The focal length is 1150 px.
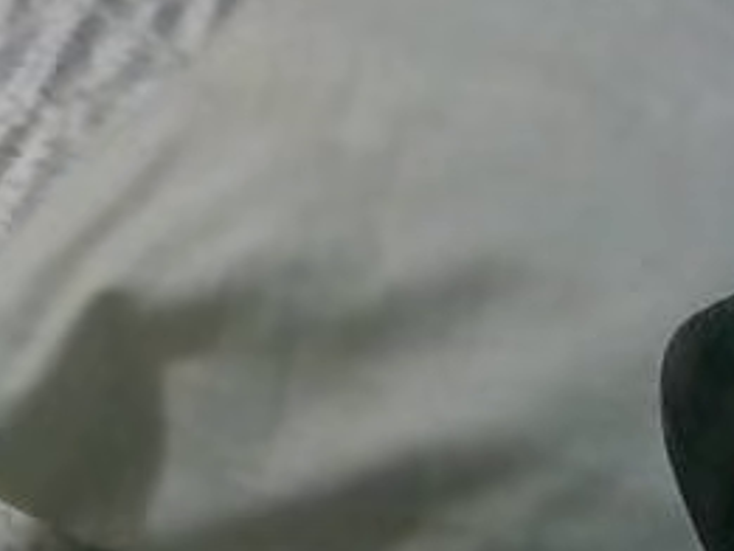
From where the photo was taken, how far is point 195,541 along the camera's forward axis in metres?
0.253

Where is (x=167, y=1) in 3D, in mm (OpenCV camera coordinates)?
(-116, -158, 653)

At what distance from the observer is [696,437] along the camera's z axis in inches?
4.04

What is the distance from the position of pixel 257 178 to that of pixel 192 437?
0.057 meters

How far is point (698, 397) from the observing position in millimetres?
102

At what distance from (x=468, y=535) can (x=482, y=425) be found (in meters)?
0.023

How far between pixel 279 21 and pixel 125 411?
10.4 centimetres

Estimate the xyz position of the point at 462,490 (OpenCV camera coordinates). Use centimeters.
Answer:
(1.8, 4.2, 22.3)

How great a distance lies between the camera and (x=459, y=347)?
22.2 centimetres

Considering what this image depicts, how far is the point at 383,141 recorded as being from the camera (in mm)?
238

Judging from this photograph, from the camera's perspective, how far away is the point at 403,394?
22.5 cm

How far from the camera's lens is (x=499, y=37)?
0.805 ft

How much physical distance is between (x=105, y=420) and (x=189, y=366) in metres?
0.025

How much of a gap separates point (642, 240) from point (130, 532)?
0.132 meters

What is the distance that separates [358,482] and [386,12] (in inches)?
4.23

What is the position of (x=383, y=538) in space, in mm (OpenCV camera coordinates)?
(3, 54, 233)

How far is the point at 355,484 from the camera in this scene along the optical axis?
23.1 centimetres

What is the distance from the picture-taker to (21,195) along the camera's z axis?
0.456m
